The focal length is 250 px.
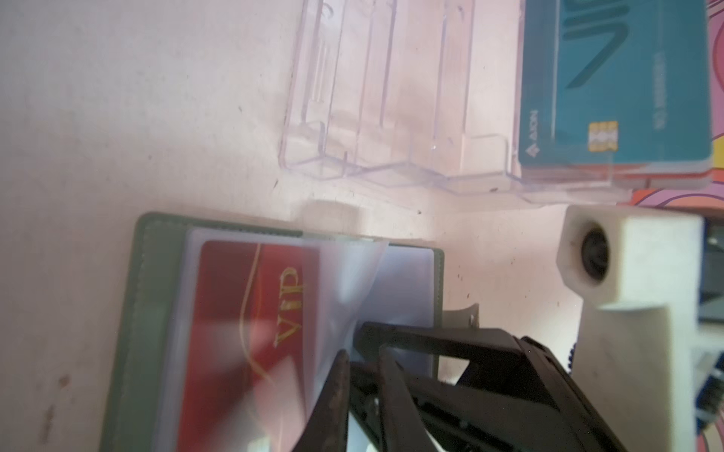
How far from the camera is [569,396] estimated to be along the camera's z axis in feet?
0.327

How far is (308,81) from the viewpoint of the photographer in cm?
12.3

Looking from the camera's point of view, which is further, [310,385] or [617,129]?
[310,385]

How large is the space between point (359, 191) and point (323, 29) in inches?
3.09

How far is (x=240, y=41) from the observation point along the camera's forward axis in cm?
10.6

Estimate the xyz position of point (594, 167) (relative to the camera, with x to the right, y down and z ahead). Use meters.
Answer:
(0.085, -0.019, 0.094)

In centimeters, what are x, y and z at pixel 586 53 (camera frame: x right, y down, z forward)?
(8.6, -6.1, 9.8)

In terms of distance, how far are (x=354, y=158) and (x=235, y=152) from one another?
0.059m

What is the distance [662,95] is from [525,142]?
0.136 feet

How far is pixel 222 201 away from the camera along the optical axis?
101 mm

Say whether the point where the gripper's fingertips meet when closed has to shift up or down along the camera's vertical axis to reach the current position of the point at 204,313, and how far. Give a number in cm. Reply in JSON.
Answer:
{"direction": "up", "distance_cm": 2.0}

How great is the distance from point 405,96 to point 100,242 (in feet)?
0.522

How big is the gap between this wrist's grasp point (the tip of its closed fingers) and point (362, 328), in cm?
3.6

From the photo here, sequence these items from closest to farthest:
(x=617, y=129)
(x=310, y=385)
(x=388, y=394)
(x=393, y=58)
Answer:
1. (x=388, y=394)
2. (x=617, y=129)
3. (x=310, y=385)
4. (x=393, y=58)

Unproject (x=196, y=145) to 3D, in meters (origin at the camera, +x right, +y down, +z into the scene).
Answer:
(-0.064, -0.028, 0.096)

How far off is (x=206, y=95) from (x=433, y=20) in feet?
0.531

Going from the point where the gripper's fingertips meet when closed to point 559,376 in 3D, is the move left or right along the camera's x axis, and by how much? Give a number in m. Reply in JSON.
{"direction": "right", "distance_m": 0.086}

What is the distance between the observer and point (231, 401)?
0.096 meters

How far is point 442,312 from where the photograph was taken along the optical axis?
0.575 ft

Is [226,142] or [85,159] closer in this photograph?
[85,159]

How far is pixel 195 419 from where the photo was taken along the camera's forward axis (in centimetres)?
8.9

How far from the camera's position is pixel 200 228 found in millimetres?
93

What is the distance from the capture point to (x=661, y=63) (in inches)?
3.45

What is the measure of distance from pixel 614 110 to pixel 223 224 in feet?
0.502

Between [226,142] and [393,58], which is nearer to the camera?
[226,142]

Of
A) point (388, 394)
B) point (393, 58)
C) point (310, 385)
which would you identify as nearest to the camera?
point (388, 394)

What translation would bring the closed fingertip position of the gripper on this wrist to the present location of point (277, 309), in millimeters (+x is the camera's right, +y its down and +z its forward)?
(-35, -17, 12)
